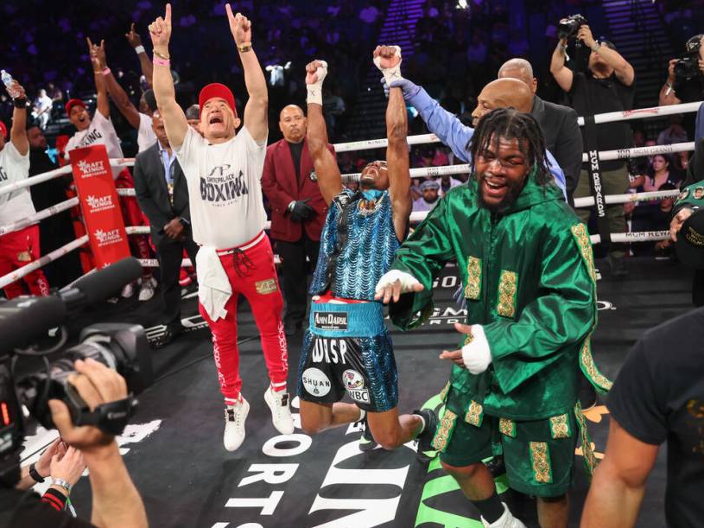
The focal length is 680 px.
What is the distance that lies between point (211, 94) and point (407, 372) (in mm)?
1830

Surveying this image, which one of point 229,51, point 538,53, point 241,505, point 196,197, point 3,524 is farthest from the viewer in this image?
point 229,51

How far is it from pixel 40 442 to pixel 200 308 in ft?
3.42

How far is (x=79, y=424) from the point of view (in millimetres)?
1301

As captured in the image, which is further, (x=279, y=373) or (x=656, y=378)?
(x=279, y=373)

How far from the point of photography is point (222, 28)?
32.7ft

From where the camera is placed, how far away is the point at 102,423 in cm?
130

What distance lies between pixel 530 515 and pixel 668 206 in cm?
353

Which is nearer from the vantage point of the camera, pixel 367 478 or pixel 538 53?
pixel 367 478

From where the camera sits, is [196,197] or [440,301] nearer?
[196,197]

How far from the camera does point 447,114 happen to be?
305cm

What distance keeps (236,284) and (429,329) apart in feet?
4.98

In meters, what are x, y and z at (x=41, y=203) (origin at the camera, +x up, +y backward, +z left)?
(0.48, -5.47, 2.45)

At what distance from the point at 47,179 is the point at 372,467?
11.3ft

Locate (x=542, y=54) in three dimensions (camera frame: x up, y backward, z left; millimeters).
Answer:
(2484, -8063, -2270)

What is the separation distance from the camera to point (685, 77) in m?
4.49

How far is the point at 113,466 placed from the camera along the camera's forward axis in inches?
54.9

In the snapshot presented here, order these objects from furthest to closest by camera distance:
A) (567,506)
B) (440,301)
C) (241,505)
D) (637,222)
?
1. (637,222)
2. (440,301)
3. (241,505)
4. (567,506)

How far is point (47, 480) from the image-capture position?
9.86ft

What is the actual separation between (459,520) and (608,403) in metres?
1.50

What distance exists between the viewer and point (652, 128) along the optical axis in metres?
7.59

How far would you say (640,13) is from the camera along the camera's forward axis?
867 centimetres

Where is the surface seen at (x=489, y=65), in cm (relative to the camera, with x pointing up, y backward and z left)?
(227, -778, -157)
